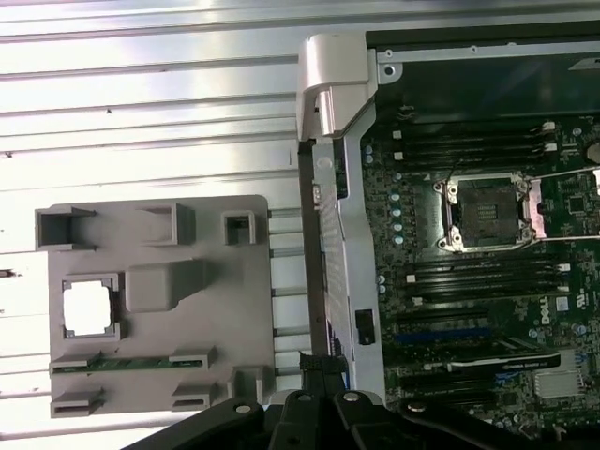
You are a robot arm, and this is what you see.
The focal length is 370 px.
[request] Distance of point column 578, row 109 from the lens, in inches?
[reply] Around 14.1 inches.
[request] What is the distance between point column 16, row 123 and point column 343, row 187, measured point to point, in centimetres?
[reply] Around 35.9 centimetres.
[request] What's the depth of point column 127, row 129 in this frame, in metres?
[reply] Around 0.378 metres.
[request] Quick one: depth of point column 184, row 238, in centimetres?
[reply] Around 34.7 centimetres.
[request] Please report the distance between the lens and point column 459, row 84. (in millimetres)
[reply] Around 270 millimetres.
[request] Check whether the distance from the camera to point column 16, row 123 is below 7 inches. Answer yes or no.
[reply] No.
